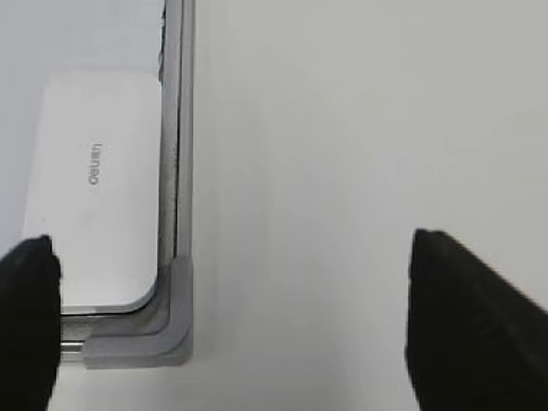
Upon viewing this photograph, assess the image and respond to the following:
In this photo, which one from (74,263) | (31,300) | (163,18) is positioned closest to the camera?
(31,300)

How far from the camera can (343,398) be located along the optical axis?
0.326 m

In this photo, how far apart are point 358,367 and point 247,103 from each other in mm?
156

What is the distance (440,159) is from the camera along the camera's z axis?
39.5 centimetres

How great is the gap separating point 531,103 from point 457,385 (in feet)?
1.159

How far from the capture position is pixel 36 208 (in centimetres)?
33.4

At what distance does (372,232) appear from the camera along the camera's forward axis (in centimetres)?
36.8

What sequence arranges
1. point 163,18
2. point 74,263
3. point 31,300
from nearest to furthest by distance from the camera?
point 31,300
point 74,263
point 163,18

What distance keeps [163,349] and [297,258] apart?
3.26 inches

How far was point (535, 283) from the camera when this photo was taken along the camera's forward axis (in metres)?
0.364

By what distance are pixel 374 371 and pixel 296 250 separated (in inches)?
2.65

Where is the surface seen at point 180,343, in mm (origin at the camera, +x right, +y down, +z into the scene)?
(-41, 60, 316)

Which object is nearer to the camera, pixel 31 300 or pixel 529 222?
pixel 31 300

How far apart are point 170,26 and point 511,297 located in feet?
1.164

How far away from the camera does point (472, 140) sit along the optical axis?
1.324 ft

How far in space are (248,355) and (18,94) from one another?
188mm

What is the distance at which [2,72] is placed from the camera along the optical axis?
1.267 feet

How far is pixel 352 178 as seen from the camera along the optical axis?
383mm

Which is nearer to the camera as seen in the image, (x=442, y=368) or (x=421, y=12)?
(x=442, y=368)

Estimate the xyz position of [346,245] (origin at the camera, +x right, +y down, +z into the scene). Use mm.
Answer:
(37, 20, 363)

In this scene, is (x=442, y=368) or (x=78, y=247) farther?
(x=78, y=247)

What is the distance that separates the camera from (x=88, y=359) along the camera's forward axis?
0.310m

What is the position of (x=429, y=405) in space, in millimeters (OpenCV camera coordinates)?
(24, 31, 115)
